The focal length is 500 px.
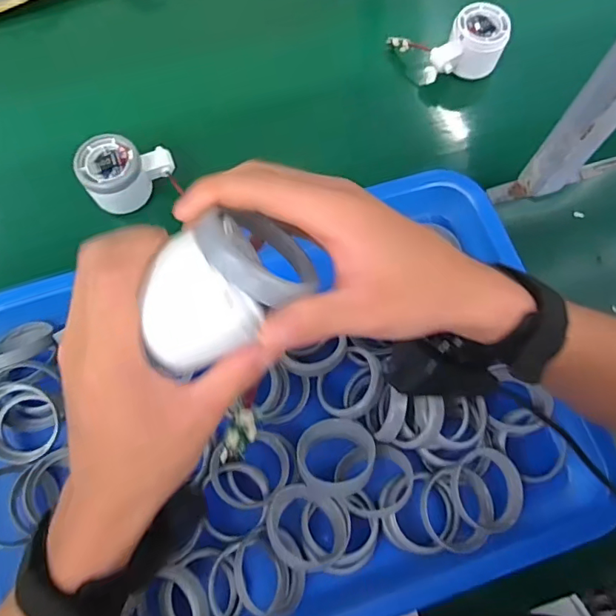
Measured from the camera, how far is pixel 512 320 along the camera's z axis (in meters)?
0.24

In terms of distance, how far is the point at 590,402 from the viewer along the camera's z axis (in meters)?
0.34

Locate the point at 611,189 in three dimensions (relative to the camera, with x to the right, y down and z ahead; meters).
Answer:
(0.306, -0.119, 0.505)

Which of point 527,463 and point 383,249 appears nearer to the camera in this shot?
point 383,249

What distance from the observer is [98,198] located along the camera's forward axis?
482mm

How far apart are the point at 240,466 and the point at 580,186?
0.43 meters

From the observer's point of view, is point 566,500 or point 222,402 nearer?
point 222,402

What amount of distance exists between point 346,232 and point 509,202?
35.7 cm

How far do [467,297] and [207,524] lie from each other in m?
0.27

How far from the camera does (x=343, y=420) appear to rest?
1.320ft

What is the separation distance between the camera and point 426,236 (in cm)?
23.1

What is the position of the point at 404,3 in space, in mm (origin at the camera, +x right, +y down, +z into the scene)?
(148, -466, 767)

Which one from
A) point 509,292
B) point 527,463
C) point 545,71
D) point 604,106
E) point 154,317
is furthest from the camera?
point 545,71

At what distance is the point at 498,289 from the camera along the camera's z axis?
241 mm

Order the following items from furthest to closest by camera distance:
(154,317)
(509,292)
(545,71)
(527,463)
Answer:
(545,71) > (527,463) > (509,292) > (154,317)

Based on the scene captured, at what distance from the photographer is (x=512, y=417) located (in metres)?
0.40

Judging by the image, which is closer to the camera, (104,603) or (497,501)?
(104,603)

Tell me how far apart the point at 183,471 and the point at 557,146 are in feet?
1.34

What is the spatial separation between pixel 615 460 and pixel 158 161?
18.48 inches

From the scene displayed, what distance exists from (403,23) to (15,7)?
54.1 centimetres

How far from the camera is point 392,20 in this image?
0.78 meters

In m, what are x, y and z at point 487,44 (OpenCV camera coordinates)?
(0.189, -0.277, 0.528)

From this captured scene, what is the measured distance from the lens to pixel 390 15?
0.77 m
